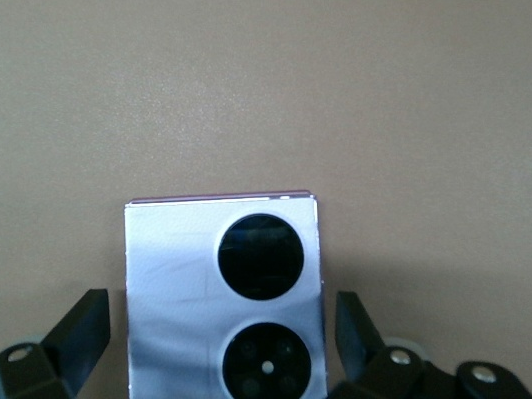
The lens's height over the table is 167 mm.
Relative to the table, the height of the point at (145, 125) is 0 mm.
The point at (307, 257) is 16 mm above the table.
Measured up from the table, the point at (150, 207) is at 16 mm.
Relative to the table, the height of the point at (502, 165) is 0 mm.
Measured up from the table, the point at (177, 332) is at 16 mm.
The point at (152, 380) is 15 mm above the table.
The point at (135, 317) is 16 mm above the table.
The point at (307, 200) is 16 mm above the table.
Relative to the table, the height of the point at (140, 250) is 17 mm.
